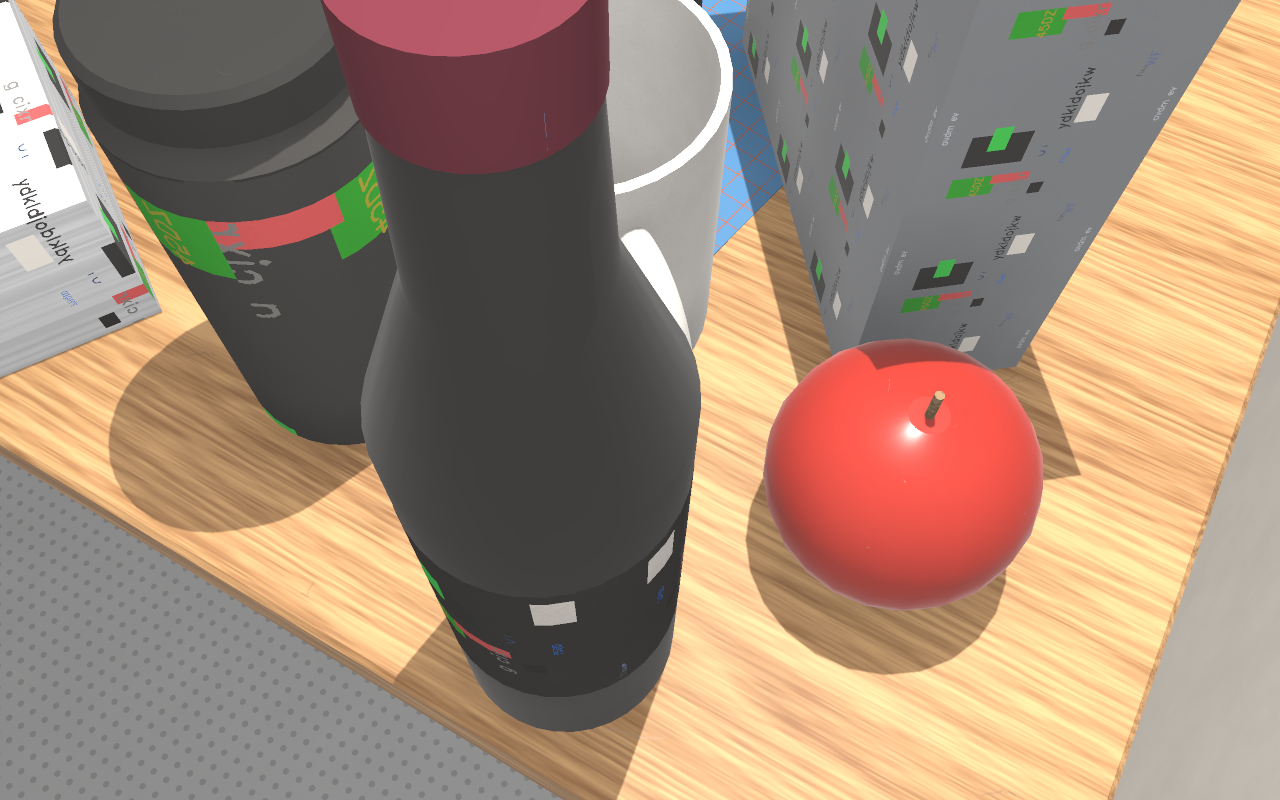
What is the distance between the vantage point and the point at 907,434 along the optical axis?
0.880 ft

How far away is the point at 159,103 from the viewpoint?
8.33 inches

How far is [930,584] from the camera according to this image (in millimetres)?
275

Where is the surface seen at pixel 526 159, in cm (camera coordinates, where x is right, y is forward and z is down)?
(-1.2, 11.9, -2.6)

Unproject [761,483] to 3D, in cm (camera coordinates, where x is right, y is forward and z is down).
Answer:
(3.7, 33.6, 2.6)

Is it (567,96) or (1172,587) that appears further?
(1172,587)

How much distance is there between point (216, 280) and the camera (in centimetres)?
26.1

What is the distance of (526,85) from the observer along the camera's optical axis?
0.360 ft

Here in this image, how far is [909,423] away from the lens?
0.27 m

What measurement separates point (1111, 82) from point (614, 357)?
14.9cm

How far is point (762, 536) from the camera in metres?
0.33

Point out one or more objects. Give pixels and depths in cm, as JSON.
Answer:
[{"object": "jar", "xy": [247, 184], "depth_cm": 22.9}]

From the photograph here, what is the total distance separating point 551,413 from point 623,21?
0.612ft

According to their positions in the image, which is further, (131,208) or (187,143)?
(131,208)

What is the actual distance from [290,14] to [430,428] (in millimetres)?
108

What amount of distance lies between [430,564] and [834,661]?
0.15 meters

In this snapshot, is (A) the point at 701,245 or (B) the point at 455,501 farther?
(A) the point at 701,245

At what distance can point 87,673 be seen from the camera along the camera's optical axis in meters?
0.97
